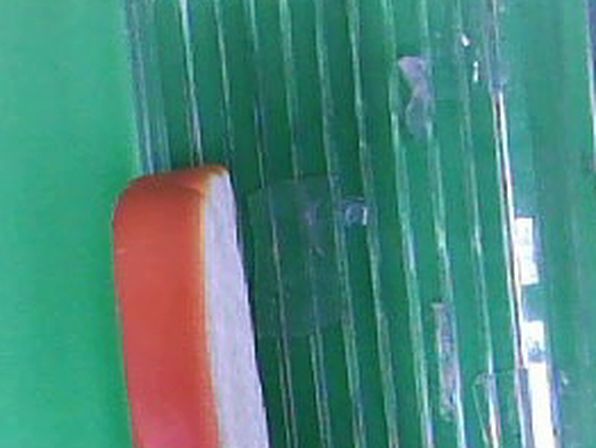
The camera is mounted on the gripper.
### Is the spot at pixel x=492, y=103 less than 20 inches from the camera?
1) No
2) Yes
2

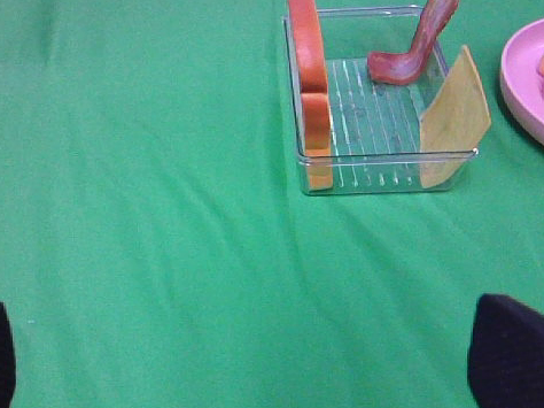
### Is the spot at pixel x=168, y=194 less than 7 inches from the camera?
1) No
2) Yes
1

